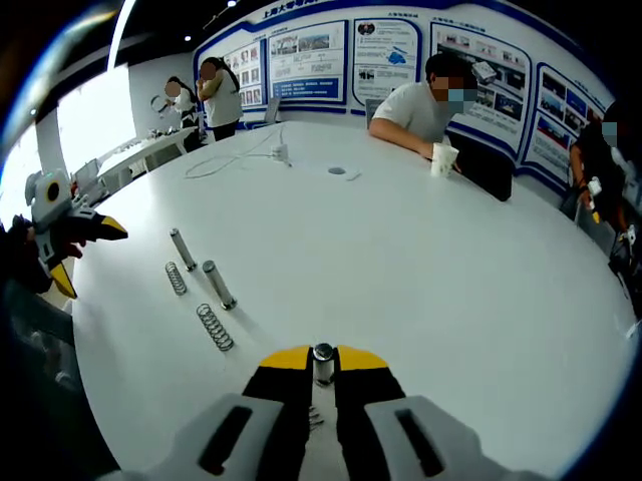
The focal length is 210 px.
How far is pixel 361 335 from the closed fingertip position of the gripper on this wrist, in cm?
5.9

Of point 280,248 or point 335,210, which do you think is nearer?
point 280,248

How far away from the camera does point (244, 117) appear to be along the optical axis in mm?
2803

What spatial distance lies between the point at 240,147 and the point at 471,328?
791mm

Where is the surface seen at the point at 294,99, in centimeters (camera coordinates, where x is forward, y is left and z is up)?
(217.2, 38.1, 186.2)

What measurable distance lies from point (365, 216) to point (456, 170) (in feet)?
1.45

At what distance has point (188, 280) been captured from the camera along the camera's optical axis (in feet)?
0.70

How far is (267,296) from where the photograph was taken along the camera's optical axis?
0.20 meters

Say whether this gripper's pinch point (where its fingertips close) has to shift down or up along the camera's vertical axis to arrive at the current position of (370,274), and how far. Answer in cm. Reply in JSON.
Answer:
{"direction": "up", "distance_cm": 3.2}

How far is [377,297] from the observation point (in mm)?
206

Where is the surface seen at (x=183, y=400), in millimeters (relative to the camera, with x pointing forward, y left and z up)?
(114, 121, -131)

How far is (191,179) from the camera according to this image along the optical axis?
17.70 inches

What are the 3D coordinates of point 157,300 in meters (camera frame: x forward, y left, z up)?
(0.188, 0.198, -0.063)

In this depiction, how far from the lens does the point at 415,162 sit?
0.54 m

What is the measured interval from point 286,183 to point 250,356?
1.071 ft

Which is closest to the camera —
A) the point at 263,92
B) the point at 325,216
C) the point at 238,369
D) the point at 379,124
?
the point at 238,369

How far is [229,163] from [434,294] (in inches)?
22.53

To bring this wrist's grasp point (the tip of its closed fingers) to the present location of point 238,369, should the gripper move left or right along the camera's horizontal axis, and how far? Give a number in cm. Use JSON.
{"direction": "left", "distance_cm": 7.7}

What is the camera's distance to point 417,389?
0.13 meters

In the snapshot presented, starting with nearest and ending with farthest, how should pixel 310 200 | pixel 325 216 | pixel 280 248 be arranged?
pixel 280 248
pixel 325 216
pixel 310 200

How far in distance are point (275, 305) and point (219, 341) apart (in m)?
0.07

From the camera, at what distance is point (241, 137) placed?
2.559 feet

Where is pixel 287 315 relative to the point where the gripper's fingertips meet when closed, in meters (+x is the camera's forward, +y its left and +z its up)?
(0.064, 0.039, -0.002)

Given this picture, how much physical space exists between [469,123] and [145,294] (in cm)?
222.6

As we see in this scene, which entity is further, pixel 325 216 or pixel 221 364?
pixel 325 216

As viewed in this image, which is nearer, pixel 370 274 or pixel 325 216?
pixel 370 274

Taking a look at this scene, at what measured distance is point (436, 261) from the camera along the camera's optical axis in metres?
0.24
